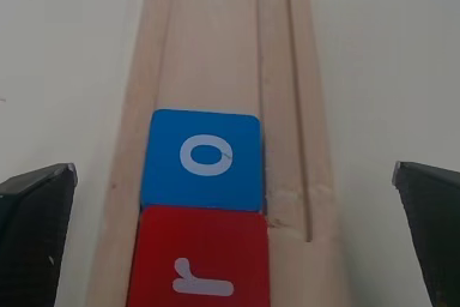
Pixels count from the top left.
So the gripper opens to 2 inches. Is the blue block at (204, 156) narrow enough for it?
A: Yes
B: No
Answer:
A
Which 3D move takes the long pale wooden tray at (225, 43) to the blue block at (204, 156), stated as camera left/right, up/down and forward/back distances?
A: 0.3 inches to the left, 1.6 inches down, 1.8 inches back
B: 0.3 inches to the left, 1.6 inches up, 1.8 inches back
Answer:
A
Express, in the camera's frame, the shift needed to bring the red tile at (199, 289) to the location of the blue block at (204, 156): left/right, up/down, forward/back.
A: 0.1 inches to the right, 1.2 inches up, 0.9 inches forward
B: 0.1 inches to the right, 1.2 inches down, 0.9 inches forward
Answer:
A
